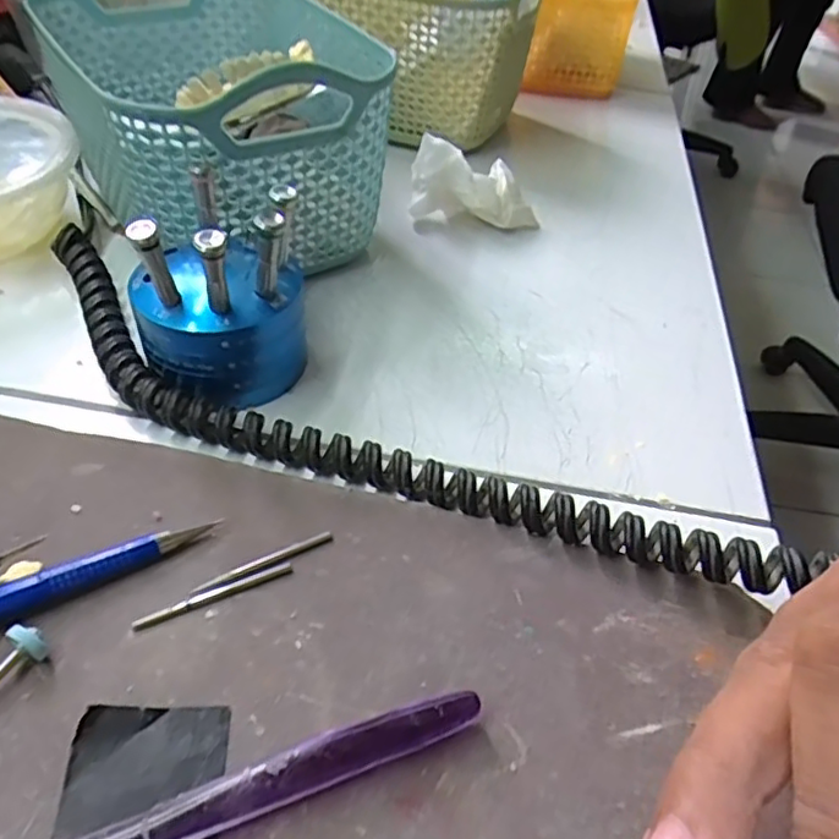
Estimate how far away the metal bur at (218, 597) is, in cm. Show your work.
Edge pixels: (131, 626), (291, 567)
Physical size ~ 4.7 cm
Size in the image = sqrt((291 - 131)**2 + (626 - 567)**2) = 171 px
Focal length ~ 710 px
Distance from the camera = focal length * physical size / size in the image = 710 * 4.7 / 171 = 19.5 cm
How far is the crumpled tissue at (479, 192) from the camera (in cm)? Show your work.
Edge pixels: (408, 208), (539, 223)
Physical size ~ 6.5 cm
Size in the image = sqrt((539 - 408)**2 + (223 - 208)**2) = 132 px
Distance from the camera = focal length * physical size / size in the image = 710 * 6.5 / 132 = 35.0 cm
